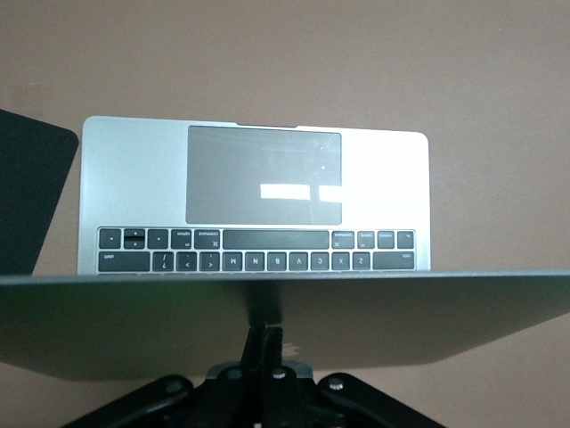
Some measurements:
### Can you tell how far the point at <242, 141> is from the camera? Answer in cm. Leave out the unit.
30.0

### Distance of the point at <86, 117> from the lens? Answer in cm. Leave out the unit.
29.0

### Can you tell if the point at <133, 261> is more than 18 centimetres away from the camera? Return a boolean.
true

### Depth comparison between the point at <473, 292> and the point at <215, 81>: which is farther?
point at <215, 81>

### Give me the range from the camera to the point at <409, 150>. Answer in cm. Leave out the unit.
32.3

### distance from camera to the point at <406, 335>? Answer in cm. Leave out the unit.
20.5

